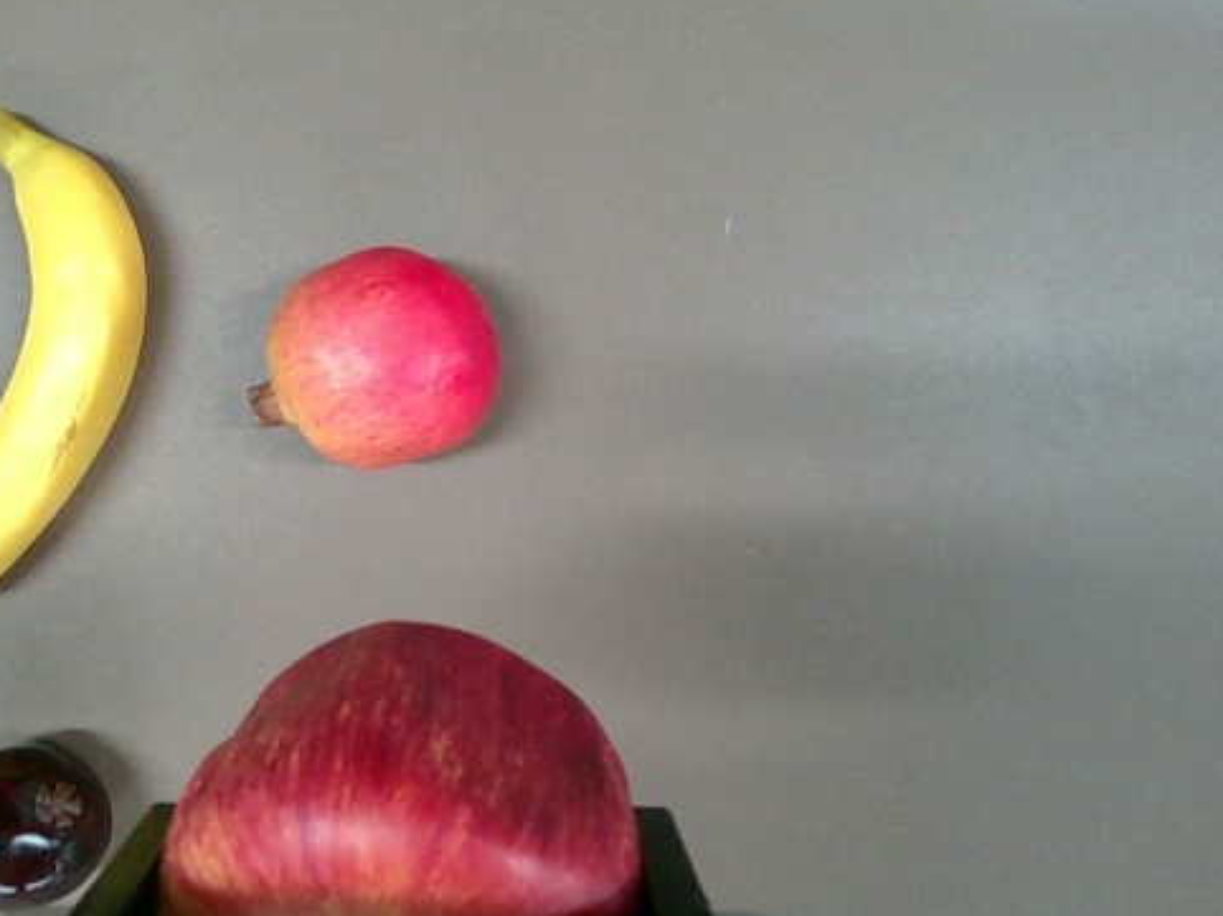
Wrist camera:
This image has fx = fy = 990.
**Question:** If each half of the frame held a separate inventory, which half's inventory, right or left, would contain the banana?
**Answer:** left

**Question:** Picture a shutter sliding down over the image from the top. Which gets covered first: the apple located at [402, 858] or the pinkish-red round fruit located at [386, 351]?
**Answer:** the pinkish-red round fruit

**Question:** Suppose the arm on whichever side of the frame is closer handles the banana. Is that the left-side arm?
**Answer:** yes

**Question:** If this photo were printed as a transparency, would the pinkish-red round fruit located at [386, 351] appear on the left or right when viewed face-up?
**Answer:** left

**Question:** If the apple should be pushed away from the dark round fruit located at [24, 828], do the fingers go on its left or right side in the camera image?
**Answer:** left

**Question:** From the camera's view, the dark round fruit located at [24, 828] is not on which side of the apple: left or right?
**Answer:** right

